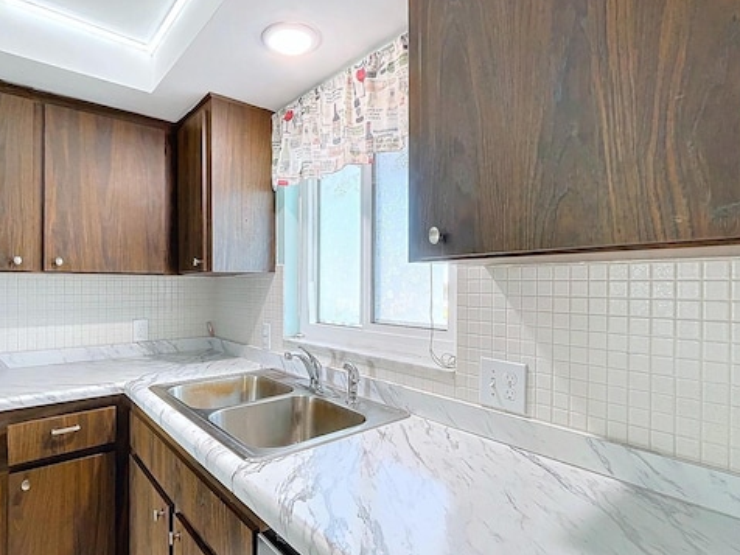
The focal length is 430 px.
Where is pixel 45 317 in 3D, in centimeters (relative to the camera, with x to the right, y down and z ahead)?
(-158, 20, 195)

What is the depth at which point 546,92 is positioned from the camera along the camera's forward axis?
26.9 inches

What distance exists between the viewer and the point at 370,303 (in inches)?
65.6

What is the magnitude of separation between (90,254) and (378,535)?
1769 millimetres

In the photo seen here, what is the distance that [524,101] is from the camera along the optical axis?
2.33 ft

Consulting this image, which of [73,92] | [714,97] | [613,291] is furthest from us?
[73,92]

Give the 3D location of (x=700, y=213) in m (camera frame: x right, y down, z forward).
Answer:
(0.39, -0.07, 0.54)

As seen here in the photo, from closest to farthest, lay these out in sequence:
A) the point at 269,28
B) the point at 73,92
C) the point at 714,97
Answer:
the point at 714,97
the point at 269,28
the point at 73,92

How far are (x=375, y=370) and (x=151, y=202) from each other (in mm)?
1379

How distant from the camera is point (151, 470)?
137 centimetres

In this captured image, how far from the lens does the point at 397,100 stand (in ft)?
4.42

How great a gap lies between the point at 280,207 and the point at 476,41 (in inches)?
54.3

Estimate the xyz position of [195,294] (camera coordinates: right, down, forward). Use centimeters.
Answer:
(-105, 10, 246)

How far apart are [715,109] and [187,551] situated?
55.3 inches

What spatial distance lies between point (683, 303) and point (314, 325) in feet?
4.43

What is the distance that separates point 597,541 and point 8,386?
1.91m

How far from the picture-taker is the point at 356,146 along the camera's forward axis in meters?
1.49

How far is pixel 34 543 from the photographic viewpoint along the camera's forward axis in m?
1.42

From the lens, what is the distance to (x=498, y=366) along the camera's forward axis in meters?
1.13

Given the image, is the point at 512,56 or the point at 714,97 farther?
the point at 512,56

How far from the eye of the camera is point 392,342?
157 centimetres

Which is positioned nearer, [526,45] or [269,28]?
[526,45]

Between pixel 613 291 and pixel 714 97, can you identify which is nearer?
pixel 714 97
